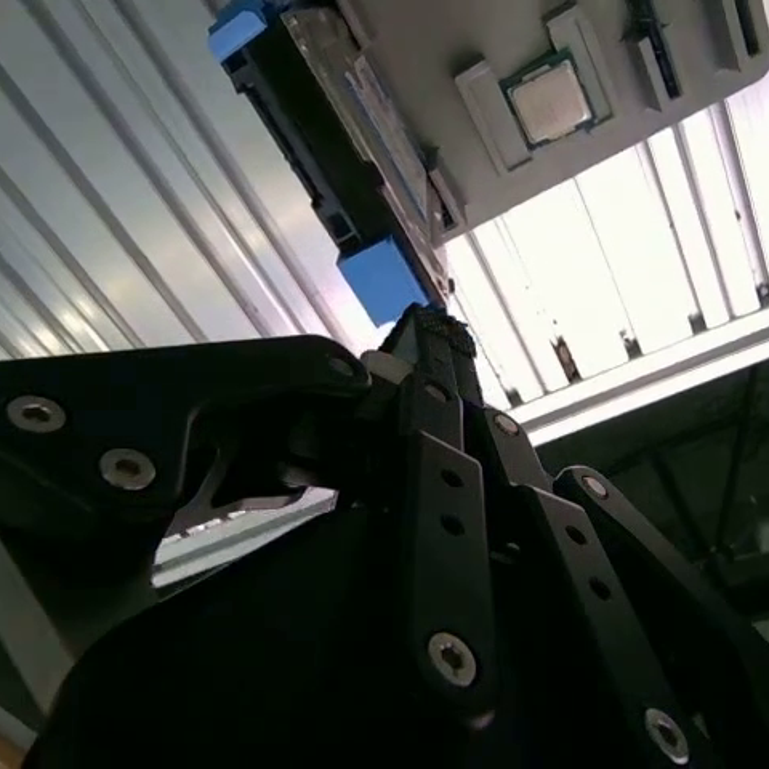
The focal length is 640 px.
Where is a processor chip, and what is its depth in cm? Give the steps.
Position in the image: (547, 100)
Edge pixels: (517, 117), (582, 89)
Span in the image = √((582 − 517)² + (117 − 89)²) = 71 px
Actual span ≈ 3.2 cm
Depth = focal length × actual span / span in the image = 640 × 3.2 / 71 = 28.8 cm
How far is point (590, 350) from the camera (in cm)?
39.7
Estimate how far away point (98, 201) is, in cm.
36.0
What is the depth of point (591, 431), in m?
1.397
